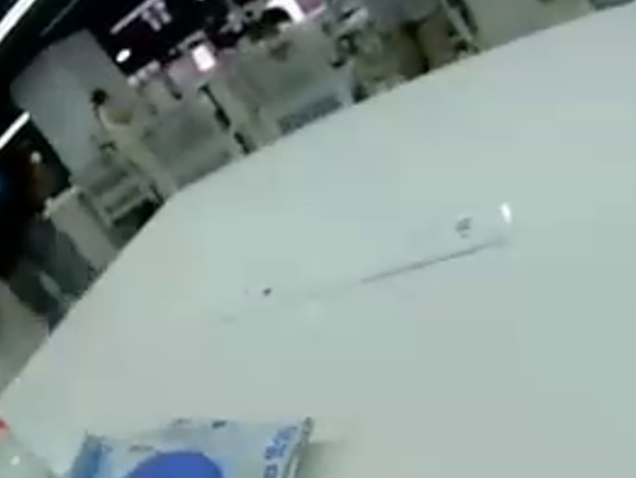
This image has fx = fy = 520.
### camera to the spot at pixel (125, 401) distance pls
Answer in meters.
0.46 meters.

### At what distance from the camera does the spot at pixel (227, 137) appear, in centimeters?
307 centimeters.

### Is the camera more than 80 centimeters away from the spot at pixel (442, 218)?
No.

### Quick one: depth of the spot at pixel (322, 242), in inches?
21 inches.

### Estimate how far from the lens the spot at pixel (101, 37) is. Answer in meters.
5.00 meters.

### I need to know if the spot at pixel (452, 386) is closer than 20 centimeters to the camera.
No.

